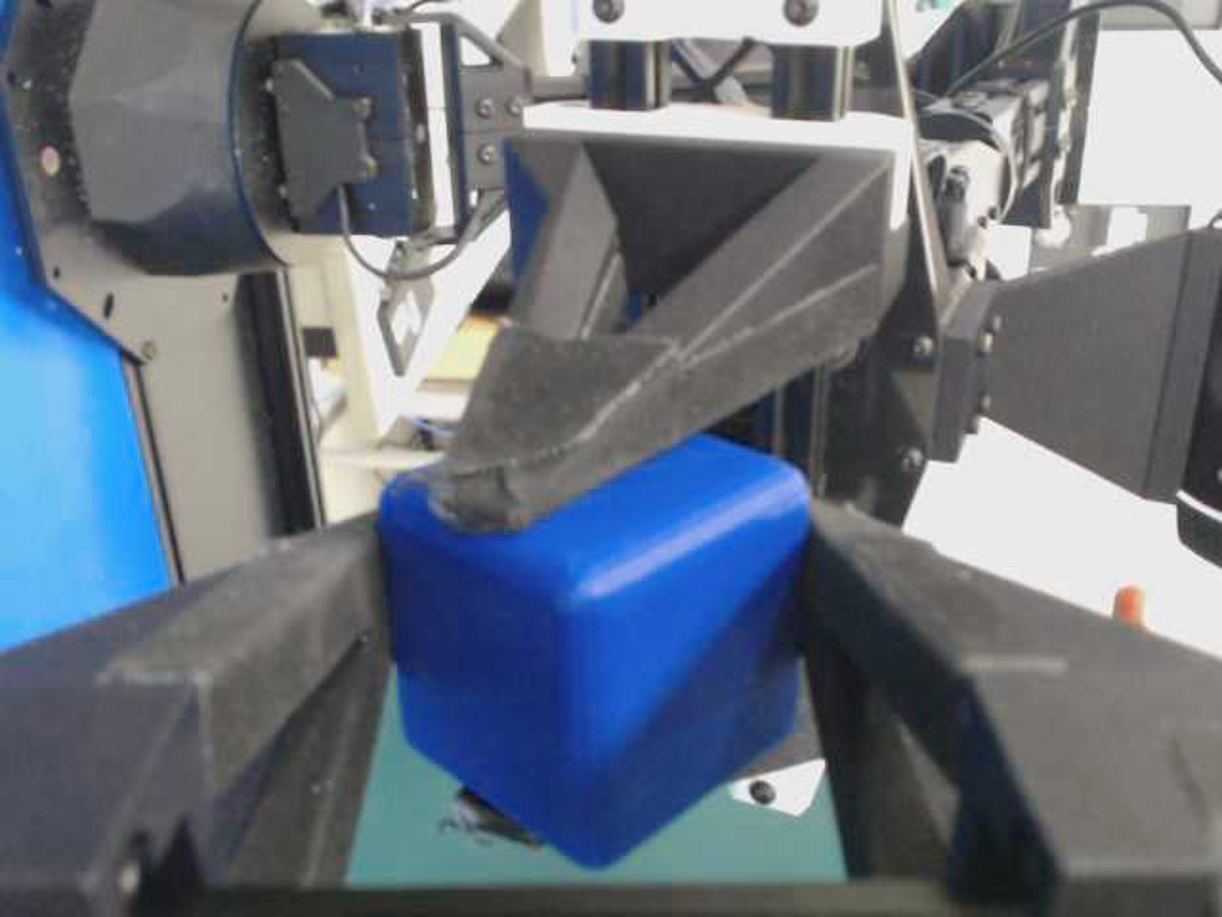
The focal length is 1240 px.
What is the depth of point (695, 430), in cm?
14.6
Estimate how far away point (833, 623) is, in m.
0.126
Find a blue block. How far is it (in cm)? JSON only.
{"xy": [600, 658], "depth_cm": 11.8}
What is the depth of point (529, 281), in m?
0.162
